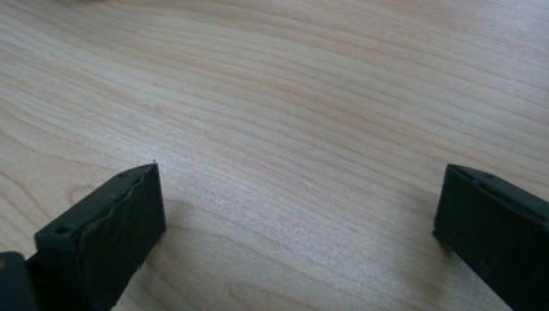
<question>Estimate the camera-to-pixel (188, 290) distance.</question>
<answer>Looks like 3.4 in.</answer>
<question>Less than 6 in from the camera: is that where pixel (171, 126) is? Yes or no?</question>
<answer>yes</answer>
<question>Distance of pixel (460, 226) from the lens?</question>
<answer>Around 2.9 in.</answer>
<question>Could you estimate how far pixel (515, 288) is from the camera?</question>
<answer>Close to 2.4 in.</answer>
